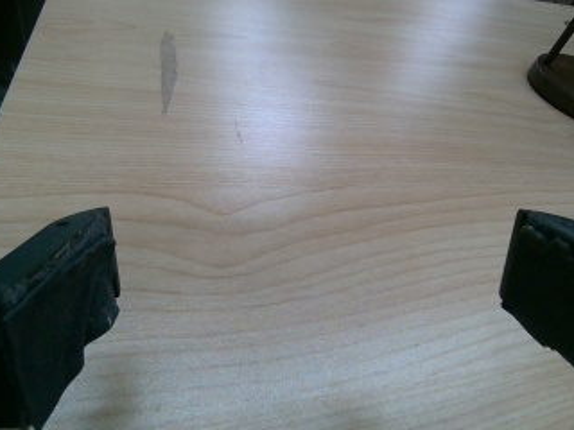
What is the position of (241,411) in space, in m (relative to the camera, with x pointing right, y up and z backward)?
(-0.013, -0.055, -0.107)

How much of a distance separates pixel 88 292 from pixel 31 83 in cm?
15.8

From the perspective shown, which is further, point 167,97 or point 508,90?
point 508,90

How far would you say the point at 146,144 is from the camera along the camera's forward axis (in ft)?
0.561

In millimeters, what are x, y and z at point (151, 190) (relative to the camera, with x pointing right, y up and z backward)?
(-55, 10, -154)

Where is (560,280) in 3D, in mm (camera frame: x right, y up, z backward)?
(50, -12, -73)

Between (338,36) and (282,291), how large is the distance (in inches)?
9.23

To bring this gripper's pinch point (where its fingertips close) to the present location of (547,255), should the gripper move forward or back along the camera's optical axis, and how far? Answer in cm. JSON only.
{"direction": "back", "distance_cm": 3.8}

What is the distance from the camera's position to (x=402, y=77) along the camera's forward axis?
0.273 meters

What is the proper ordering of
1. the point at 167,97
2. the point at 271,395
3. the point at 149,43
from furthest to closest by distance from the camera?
the point at 149,43 > the point at 167,97 > the point at 271,395

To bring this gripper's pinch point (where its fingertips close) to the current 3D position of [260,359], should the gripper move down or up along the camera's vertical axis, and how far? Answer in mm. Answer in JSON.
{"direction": "down", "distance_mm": 38}

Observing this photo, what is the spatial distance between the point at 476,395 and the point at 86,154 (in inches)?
6.68

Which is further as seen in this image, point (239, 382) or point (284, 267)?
point (284, 267)

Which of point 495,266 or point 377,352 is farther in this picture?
point 495,266

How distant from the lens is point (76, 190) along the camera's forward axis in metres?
0.145

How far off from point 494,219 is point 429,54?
18.1 cm

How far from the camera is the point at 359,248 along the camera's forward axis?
0.158 metres

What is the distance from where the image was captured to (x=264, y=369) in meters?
0.116

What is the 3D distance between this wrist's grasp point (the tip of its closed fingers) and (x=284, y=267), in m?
0.033

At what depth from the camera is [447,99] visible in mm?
266

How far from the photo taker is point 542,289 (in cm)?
7.7

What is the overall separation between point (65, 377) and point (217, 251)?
0.246 feet

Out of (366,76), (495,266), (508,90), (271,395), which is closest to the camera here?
(271,395)

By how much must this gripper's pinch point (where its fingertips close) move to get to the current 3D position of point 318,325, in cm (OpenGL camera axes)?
(0.5, -3.0, -1.7)

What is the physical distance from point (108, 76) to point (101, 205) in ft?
0.304

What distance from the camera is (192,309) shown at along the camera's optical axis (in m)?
0.124

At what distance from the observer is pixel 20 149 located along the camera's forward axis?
0.152 meters
